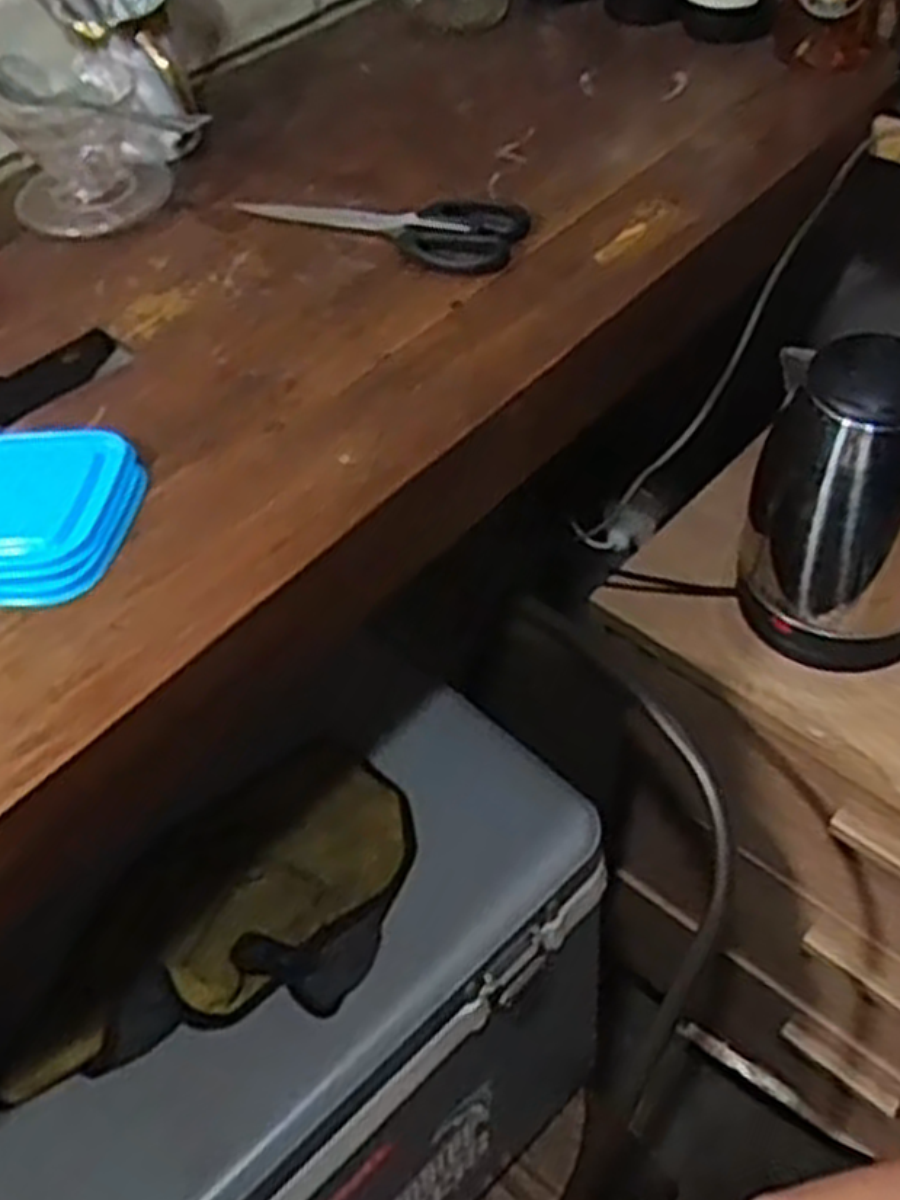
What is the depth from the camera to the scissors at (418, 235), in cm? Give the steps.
Edge pixels: (244, 215), (530, 215)
Real size parallel to the image plane ≈ 18.4 cm
Apparent size = 530 − 244 = 286 px
Focal length ≈ 1160 px
Depth = focal length × real size ÷ apparent size = 1160 × 18.4 ÷ 286 = 74.6 cm
